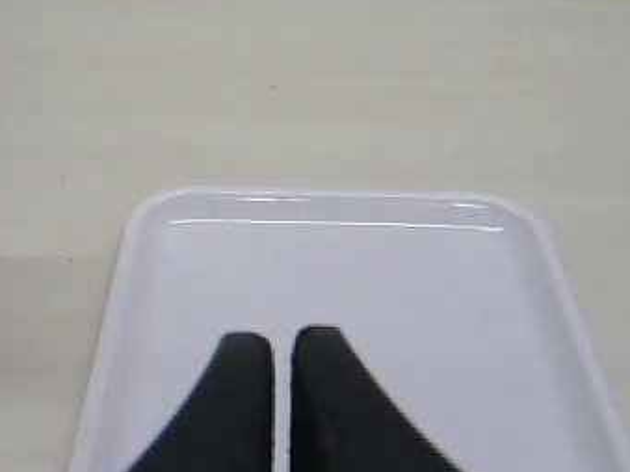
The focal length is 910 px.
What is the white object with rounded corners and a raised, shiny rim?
It is a tray.
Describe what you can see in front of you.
A white tray with rounded corners lies on a pale, wood-like surface. Nothing can be seen in the visible part of the tray. Two dark gripper fingers reach in from the bottom of the view.
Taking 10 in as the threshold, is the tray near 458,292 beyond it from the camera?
yes
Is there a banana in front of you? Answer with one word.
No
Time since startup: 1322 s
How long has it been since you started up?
It has been 1322 seconds since I started up.
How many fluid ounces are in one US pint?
16 US fluid ounces
